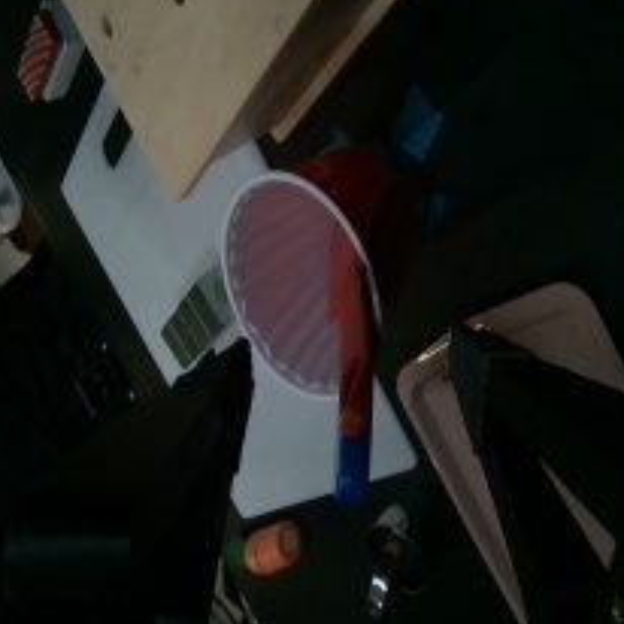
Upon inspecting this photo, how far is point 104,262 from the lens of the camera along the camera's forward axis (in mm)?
563

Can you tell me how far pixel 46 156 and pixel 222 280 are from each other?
0.27m

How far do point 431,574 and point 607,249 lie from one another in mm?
279

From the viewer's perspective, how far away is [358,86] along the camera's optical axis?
0.31 meters

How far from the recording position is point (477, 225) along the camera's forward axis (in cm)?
29.5

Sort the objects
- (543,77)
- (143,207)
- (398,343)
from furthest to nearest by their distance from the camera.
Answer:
(143,207)
(398,343)
(543,77)

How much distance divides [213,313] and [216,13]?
0.849ft

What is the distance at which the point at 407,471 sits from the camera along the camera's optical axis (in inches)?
16.00

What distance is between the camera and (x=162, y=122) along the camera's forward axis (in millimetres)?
262

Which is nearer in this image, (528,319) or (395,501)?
(528,319)

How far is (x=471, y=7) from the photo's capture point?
0.25 m

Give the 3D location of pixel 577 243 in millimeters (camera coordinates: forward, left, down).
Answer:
(266, -152, -29)

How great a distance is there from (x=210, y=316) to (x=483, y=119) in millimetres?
277

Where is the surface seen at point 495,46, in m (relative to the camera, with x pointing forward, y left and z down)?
(0.253, -0.100, -0.109)

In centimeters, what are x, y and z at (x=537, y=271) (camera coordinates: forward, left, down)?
(28.4, -13.8, -1.9)

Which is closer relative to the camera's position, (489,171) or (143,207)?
(489,171)

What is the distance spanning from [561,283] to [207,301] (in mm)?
303

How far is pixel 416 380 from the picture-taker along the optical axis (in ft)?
1.18

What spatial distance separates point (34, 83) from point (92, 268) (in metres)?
0.18

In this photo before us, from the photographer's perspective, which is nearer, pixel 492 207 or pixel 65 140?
pixel 492 207

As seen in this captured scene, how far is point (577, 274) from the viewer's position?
0.27 meters

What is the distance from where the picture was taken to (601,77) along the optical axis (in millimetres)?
231

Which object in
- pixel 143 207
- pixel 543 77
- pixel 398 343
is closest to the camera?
pixel 543 77
